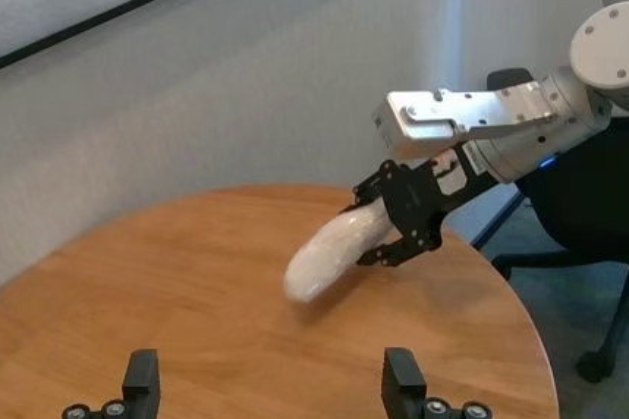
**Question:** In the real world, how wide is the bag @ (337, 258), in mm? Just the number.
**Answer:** 43

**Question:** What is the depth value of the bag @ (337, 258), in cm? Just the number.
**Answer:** 51.2

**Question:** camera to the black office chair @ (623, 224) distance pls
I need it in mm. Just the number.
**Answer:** 985

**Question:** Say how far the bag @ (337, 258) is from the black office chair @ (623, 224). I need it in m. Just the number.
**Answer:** 0.749

